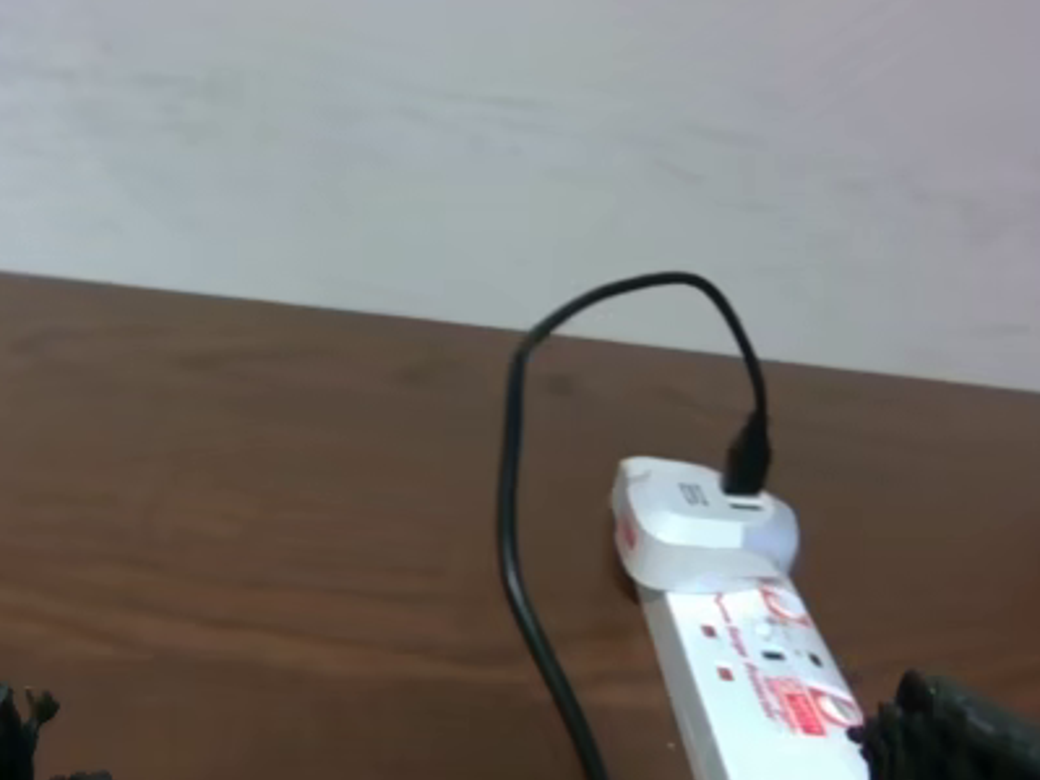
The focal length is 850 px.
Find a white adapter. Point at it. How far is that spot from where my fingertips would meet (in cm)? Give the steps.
Where the fingertips would meet: at (435, 763), depth ≈ 9.5 cm
White adapter: at (710, 543), depth ≈ 33.8 cm
Ahead = object depth - fingertip depth = 33.8 - 9.5 = 24.3 cm
Right of the fingertips ≈ 10.9 cm
Down from the fingertips ≈ 0.2 cm
Distance = sqrt(ahead^2 + right^2 + down^2) = sqrt(24.3^2 + 10.9^2 + 0.2^2) = 26.6 cm
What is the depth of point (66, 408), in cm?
47.2
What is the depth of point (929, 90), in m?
0.541
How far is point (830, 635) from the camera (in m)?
0.375
